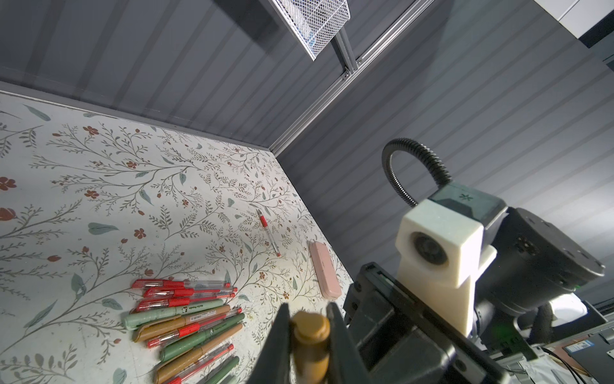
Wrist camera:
Who is nearer to the camera, pixel 102,226 or pixel 215,280?
Answer:
Pixel 102,226
Which is at less depth: pixel 491,171 or pixel 514,260?
Answer:
Pixel 514,260
Let me check the distance from pixel 491,171 to pixel 58,215. (Unit: meters)
Answer:
0.994 m
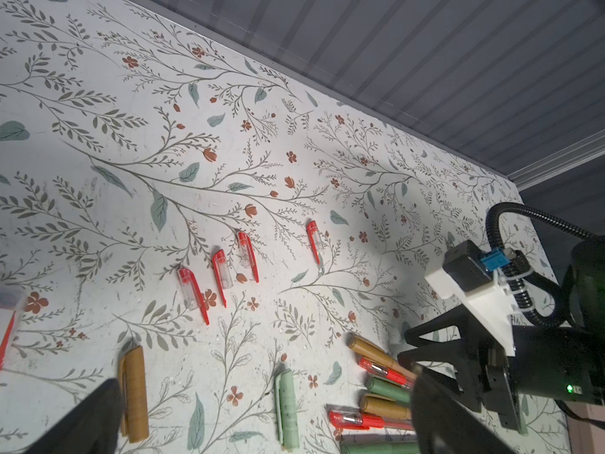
Who is nearer to the camera, pixel 210,398 or pixel 107,444?
Answer:
Pixel 107,444
Which is at less depth: pixel 555,211 or pixel 277,442?
Answer:
Pixel 277,442
Let me check the distance from pixel 15,10 to pixel 235,168. (Unit: meters)
Answer:
0.248 m
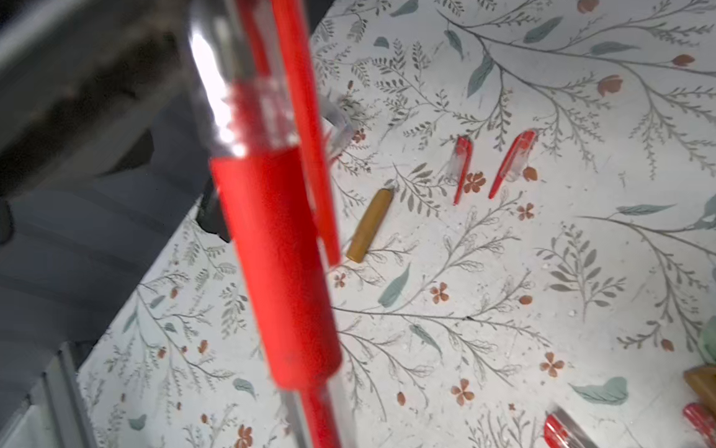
Who is nearer to the camera, pixel 222,262 or pixel 551,23?
Answer:
Pixel 551,23
Which is at less depth: pixel 490,113 or pixel 692,386?
Answer:
Pixel 692,386
Let me check the distance from pixel 152,425 to pixel 222,262. (Unit: meters)
Answer:
0.146 m
